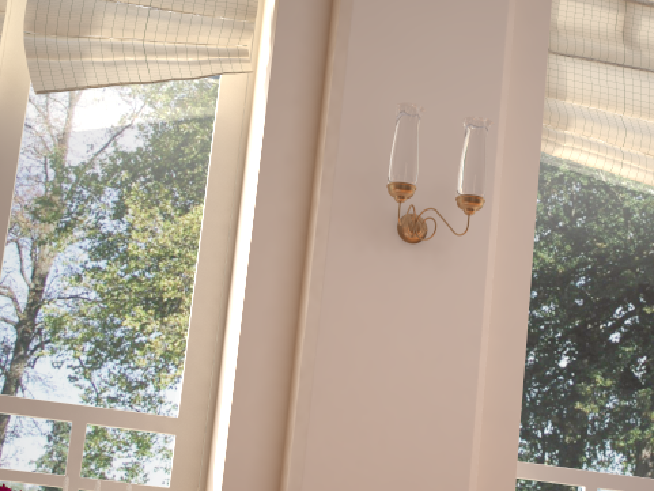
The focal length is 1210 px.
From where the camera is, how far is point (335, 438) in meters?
3.63

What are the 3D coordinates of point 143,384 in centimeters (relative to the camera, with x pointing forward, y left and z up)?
(404, 62, -47)

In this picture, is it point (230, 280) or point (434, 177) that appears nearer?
point (434, 177)

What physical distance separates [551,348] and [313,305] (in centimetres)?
113

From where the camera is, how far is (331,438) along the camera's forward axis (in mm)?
3629

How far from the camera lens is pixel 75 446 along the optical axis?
3.93m

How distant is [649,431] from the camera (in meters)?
4.45

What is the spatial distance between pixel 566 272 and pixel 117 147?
67.0 inches

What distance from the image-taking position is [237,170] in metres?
4.29

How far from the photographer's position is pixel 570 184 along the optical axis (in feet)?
15.1

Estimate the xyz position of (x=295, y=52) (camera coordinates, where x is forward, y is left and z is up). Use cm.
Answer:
(406, 10, 63)

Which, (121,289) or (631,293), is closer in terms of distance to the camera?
(121,289)

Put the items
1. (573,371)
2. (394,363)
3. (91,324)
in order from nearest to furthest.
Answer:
(394,363) < (91,324) < (573,371)

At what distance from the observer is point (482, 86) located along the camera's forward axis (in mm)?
4033

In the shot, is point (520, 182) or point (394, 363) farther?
point (520, 182)

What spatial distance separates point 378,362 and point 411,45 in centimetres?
105

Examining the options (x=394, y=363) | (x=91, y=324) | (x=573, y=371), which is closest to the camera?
(x=394, y=363)

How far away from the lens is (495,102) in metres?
4.03

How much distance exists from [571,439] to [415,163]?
136cm

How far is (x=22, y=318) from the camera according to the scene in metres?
3.99

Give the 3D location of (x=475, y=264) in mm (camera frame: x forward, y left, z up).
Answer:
(3878, -476, -62)

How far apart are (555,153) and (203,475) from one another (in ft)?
5.85

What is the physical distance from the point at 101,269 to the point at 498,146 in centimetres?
139
